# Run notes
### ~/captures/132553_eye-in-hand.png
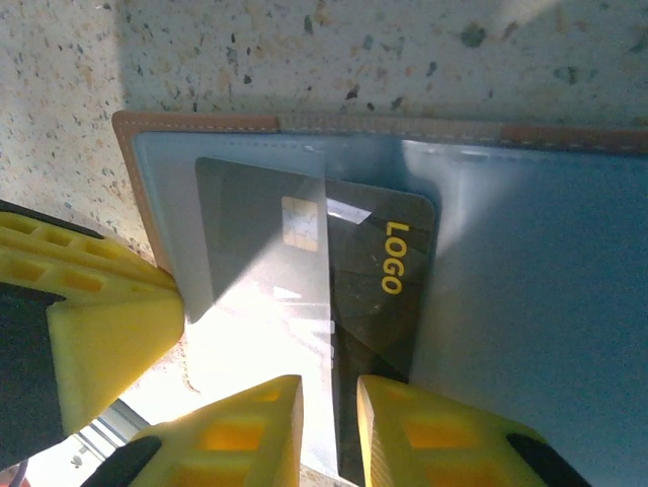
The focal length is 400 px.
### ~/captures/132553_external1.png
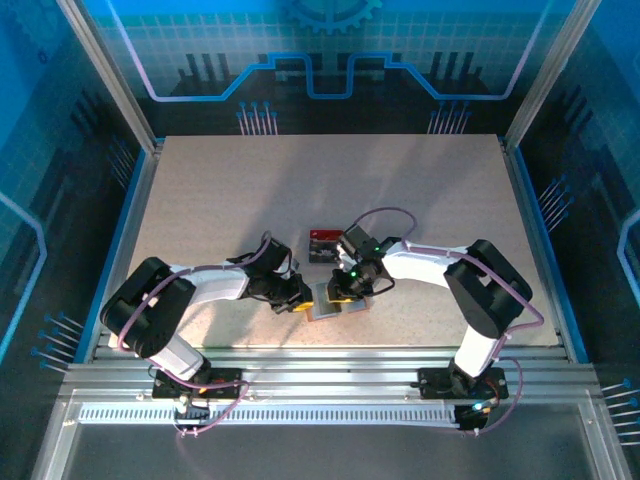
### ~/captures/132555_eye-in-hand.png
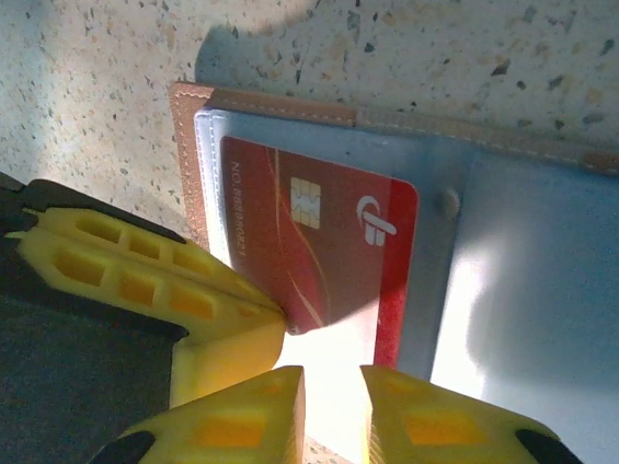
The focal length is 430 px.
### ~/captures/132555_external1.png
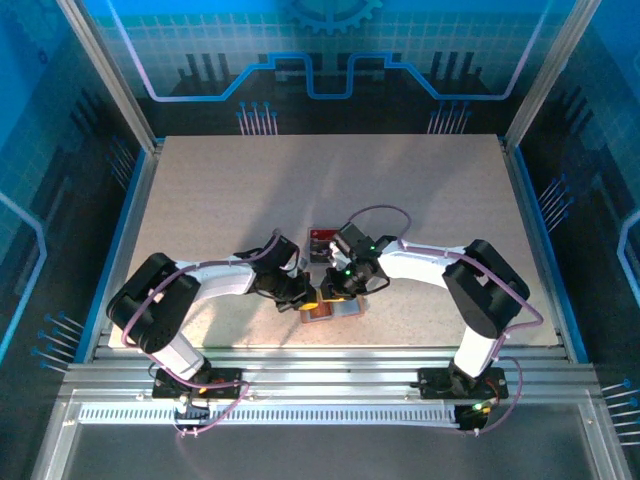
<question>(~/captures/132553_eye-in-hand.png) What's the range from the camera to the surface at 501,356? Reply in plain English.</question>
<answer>The camera is 7.8 centimeters from the surface at 501,356.</answer>
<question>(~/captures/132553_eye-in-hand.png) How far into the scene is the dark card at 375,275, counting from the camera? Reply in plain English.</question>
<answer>Somewhere near 8.4 centimeters.</answer>
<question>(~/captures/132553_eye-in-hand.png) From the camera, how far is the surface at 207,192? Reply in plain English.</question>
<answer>That's 10.3 centimeters.</answer>
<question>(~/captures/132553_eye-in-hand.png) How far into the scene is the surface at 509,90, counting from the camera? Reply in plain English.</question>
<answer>About 6.2 centimeters from the camera.</answer>
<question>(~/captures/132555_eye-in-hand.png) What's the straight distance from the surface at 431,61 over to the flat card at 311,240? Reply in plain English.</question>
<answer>Just about 4.6 centimeters.</answer>
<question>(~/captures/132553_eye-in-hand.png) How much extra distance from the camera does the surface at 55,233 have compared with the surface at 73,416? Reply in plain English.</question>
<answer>By about 2.7 centimeters.</answer>
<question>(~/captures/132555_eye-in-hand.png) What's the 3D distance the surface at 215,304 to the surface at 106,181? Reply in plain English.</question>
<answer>Just about 9.7 centimeters.</answer>
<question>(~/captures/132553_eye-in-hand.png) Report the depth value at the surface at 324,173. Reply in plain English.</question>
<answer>Depth: 8.2 centimeters.</answer>
